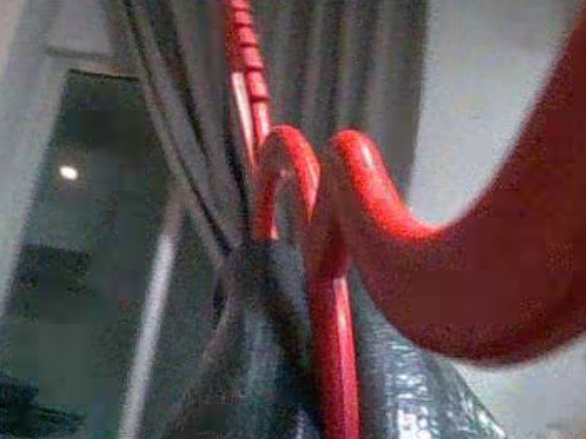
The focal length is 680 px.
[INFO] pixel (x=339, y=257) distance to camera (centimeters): 7
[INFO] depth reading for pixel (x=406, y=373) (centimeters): 7
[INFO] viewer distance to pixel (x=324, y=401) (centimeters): 6
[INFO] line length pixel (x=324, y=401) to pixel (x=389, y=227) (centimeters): 2
